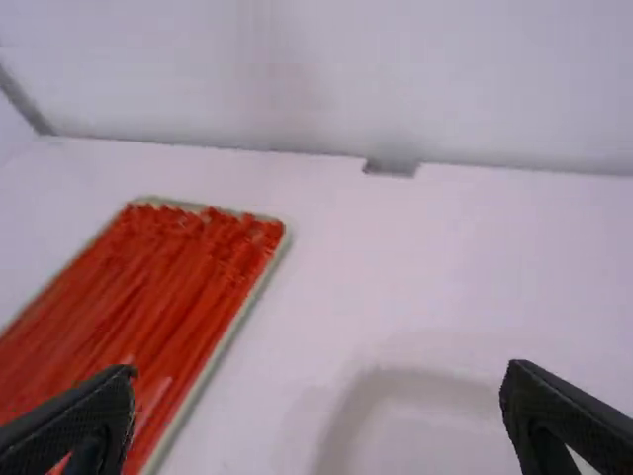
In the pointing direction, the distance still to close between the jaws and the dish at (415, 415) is 0.127 m.
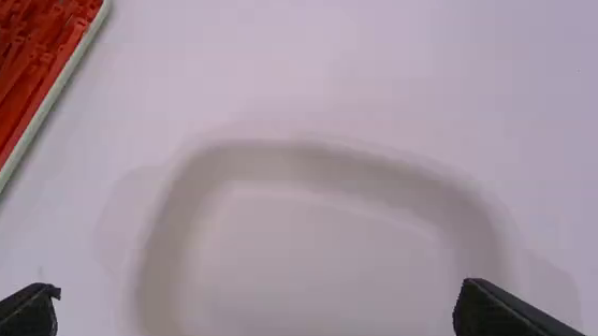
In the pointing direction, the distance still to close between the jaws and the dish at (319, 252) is 0.129 m.
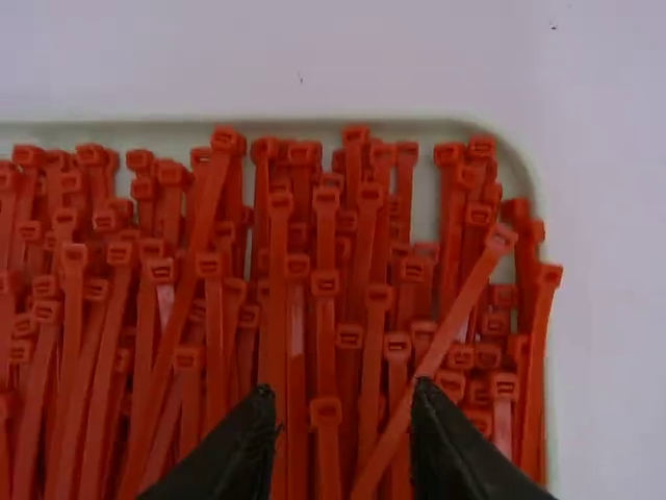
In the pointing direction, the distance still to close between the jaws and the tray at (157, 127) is 0.095 m.
